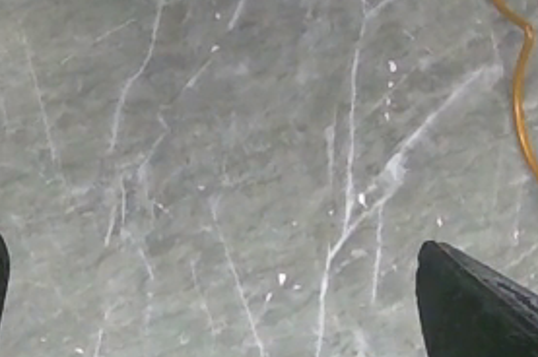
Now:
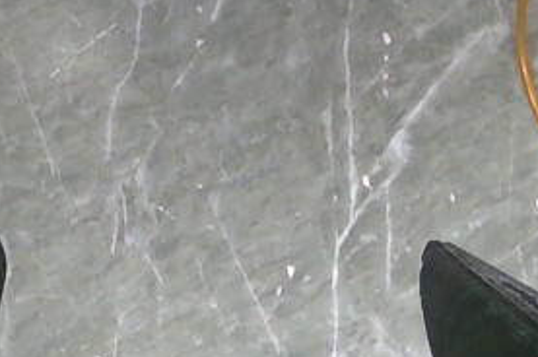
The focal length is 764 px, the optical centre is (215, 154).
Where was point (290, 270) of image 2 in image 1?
[281, 278]
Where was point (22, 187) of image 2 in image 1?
[19, 170]
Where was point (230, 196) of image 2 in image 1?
[229, 201]
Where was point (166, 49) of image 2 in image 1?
[181, 50]
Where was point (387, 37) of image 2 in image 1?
[393, 65]
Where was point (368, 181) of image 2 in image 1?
[363, 199]
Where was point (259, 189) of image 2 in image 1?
[259, 196]
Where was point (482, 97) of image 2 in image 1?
[474, 131]
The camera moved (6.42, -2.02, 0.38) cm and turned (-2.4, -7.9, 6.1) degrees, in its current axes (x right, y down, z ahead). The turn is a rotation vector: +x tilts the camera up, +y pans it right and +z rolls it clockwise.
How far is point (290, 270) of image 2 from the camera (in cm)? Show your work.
Same point in image 1: (281, 278)
Lens distortion: small
Corrected for the turn = (281, 278) rotated by (2.4, 7.9, -6.1) degrees = (400, 234)
Shift in x = 400 - 290 = 110 px
Pixels from centre = 400 - 215 = 185 px
Depth = (focal length * move right - pixels from centre * move ahead) / shift = (764 * 6.42 - 185 * 0.38) / 110 = (4904.88 - 70.3) / 110 = 4834.58 / 110 = 44.0 cm
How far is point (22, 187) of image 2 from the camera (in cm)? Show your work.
Same point in image 1: (19, 170)
Lens distortion: small
Corrected for the turn = (19, 170) rotated by (2.4, 7.9, -6.1) degrees = (129, 153)
Shift in x = 129 - 22 = 107 px
Pixels from centre = 129 - 215 = -86 px
Depth = (focal length * move right - pixels from centre * move ahead) / shift = (764 * 6.42 - (-86) * 0.38) / 107 = (4904.88 - (-32.68)) / 107 = 4937.56 / 107 = 46.1 cm
